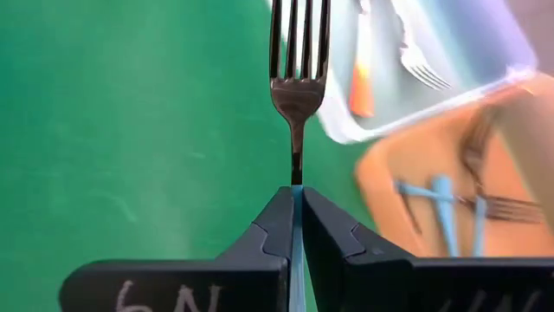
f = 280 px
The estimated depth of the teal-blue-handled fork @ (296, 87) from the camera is 10.1 centimetres.
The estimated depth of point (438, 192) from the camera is 27.2 centimetres.
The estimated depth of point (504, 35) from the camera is 26.0 centimetres.
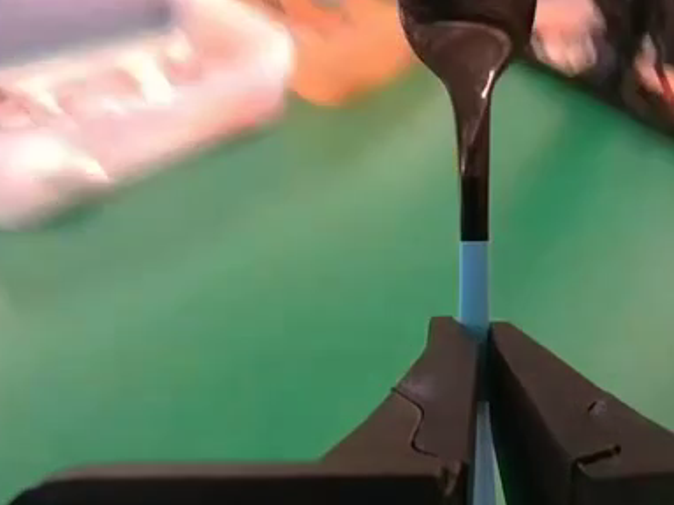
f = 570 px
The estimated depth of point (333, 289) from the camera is 37.2 centimetres.
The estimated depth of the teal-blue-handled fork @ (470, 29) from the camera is 9.7 centimetres.
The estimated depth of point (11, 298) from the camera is 35.1 centimetres.
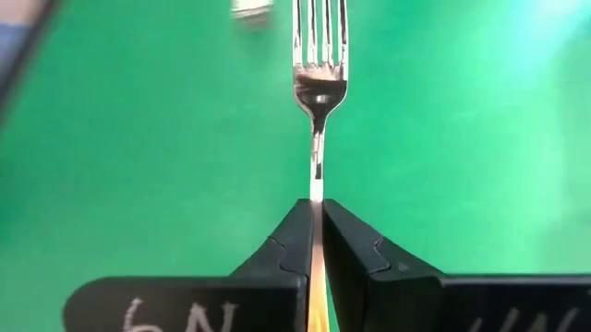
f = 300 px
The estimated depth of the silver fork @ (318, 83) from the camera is 10.5 centimetres.
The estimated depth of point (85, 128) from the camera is 22.6 centimetres.
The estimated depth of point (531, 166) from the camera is 24.4 centimetres.
